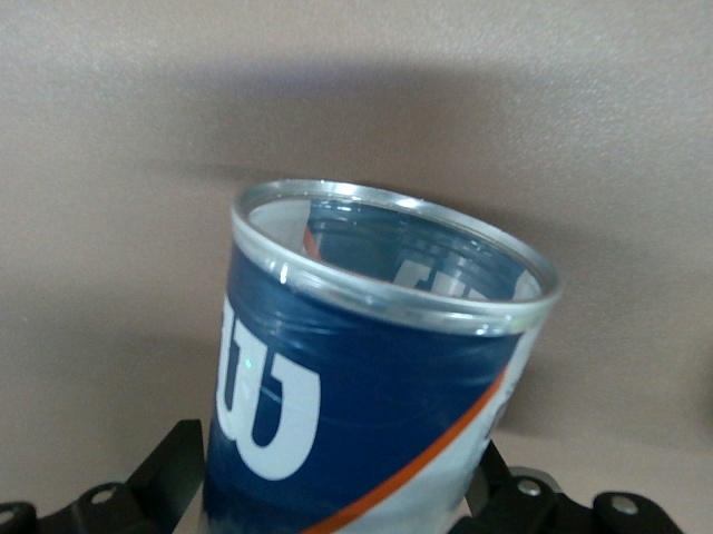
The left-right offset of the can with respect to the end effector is 12 mm right.
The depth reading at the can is 89 mm.
